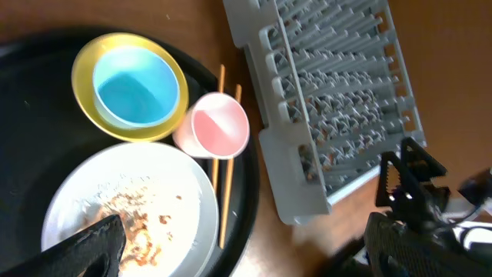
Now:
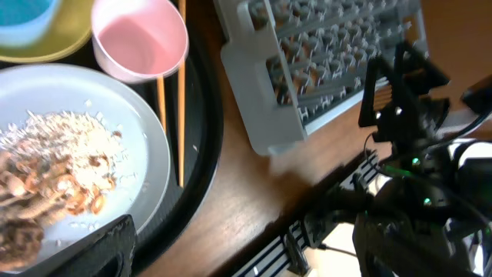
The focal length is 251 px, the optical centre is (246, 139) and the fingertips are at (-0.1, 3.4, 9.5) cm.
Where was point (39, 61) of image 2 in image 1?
[145, 140]
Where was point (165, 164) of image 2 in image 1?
[212, 226]
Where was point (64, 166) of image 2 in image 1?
[141, 222]
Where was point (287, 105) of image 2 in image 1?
[313, 182]
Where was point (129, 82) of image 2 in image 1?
[197, 157]
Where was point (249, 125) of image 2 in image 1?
[278, 196]
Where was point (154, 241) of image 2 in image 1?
out of view
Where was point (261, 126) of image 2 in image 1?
[289, 198]
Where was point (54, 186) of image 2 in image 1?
[133, 239]
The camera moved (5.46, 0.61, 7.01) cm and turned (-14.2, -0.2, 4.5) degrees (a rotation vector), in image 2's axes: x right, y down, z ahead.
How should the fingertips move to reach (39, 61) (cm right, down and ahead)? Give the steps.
Same point in image 1: (145, 140)
Lens distortion: small
With the camera's turn undone = (145, 140) rotated by (14.2, 0.2, -4.5) degrees = (141, 85)
Parallax in x = 141 - 39 = 102 px
Pixels from centre = 141 - 246 = -105 px
Depth = (focal length · move right - pixels from centre · move ahead) / parallax = (251 · 5.46 - (-105) · 7.01) / 102 = (1370.46 - (-736.05)) / 102 = 2106.51 / 102 = 20.7 cm
Right of the camera ≈ -17.4 cm
Down from the camera ≈ -6.5 cm
From the fingertips = (right, down, depth) - fingertips = (-17.4, -6.5, 20.7) - (-0.1, 3.4, 9.5) = (-17.3, -9.9, 11.2) cm
Would closing now pinch that exact spot? no
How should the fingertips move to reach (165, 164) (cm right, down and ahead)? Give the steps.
Same point in image 1: (212, 226)
Lens distortion: small
With the camera's turn undone = (212, 226) rotated by (14.2, 0.2, -4.5) degrees = (219, 163)
Parallax in x = 219 - 165 = 54 px
Pixels from centre = 219 - 246 = -27 px
Depth = (focal length · move right - pixels from centre · move ahead) / parallax = (251 · 5.46 - (-27) · 7.01) / 54 = (1370.46 - (-189.27)) / 54 = 1559.73 / 54 = 28.9 cm
Right of the camera ≈ -9.5 cm
Down from the camera ≈ 2.9 cm
From the fingertips = (right, down, depth) - fingertips = (-9.5, 2.9, 28.9) - (-0.1, 3.4, 9.5) = (-9.4, -0.5, 19.4) cm
Would closing now pinch that exact spot? no
